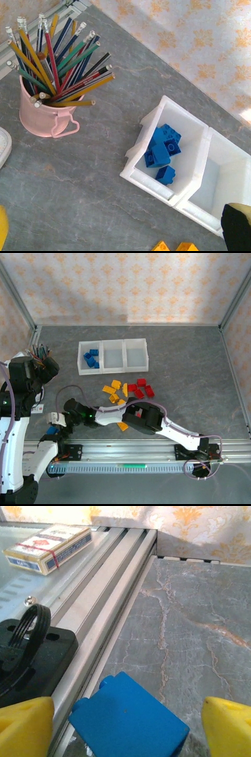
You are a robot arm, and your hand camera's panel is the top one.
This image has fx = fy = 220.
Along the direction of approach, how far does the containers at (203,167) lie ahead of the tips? About 27.8 centimetres, forward only.
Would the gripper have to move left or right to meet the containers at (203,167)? Confirmed: right.
